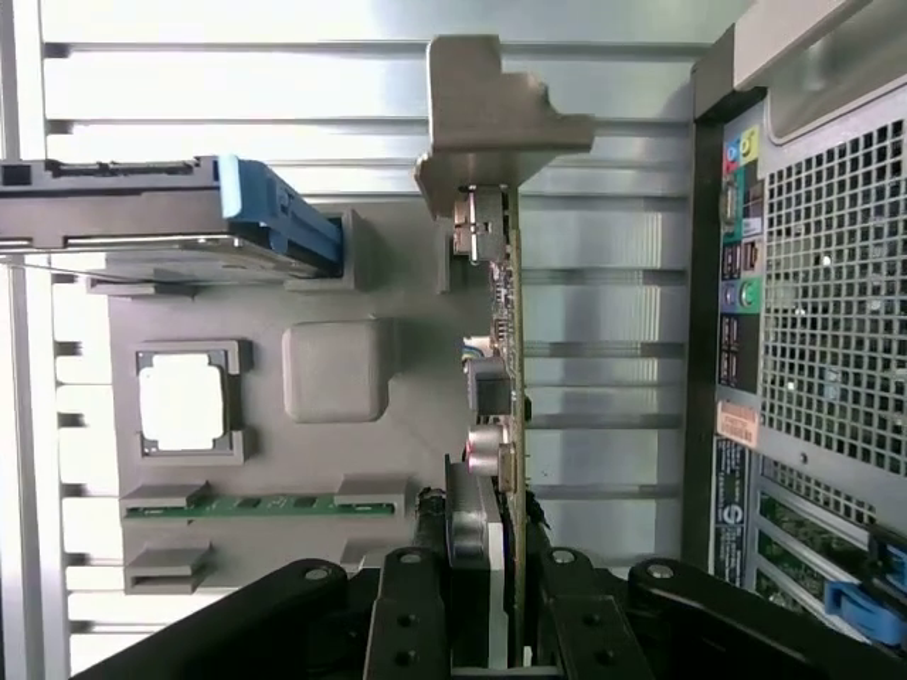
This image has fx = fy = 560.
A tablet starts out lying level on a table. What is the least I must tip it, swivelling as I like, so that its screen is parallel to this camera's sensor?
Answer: Around 3 deg
